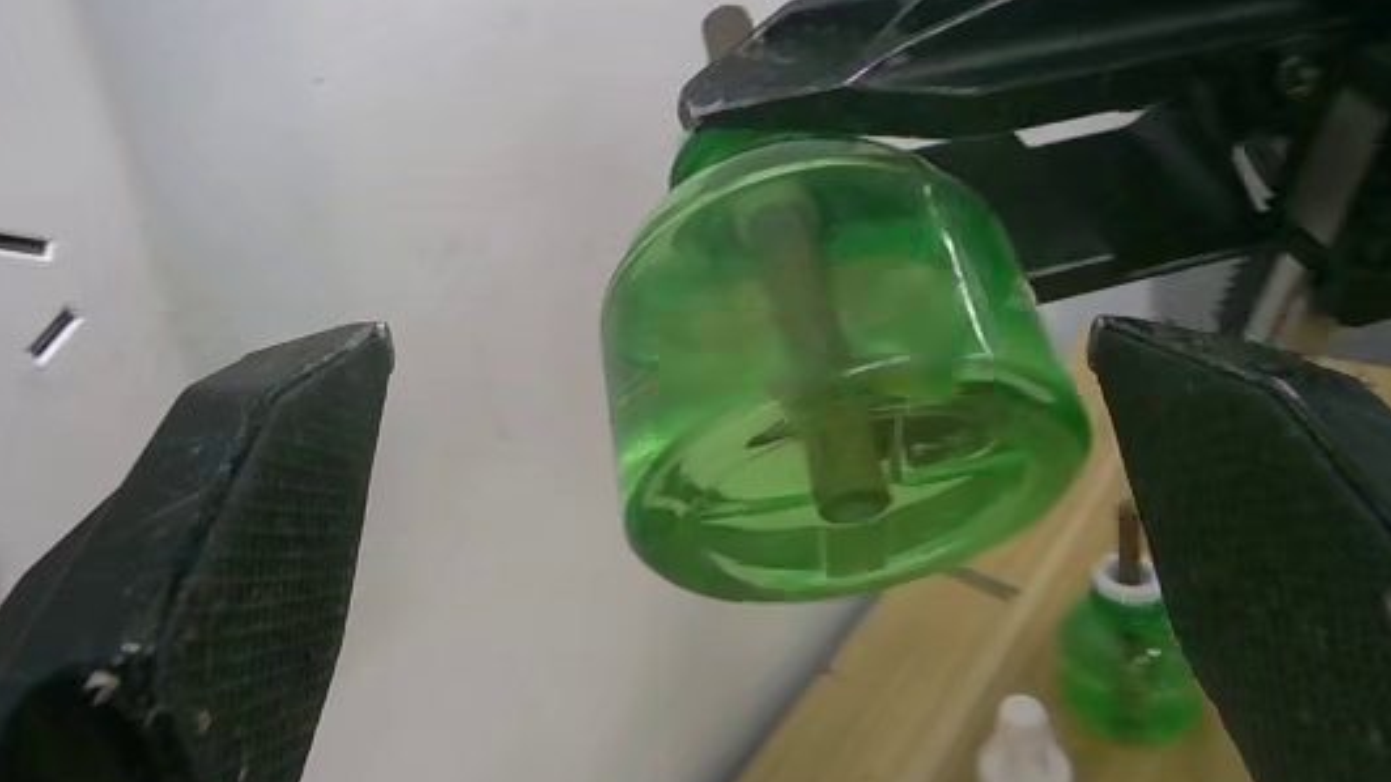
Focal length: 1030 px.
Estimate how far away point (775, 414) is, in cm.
9.6
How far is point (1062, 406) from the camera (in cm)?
9.7
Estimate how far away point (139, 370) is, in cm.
14.9
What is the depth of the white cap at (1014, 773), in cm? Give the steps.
True size ≈ 2.7 cm
Edge pixels: (975, 777), (1069, 769)
Size in pixels = √((1069 - 975)² + (777 - 769)²) = 94 px
Distance = focal length × true size / size in pixels = 1030 × 2.7 / 94 = 29.6 cm
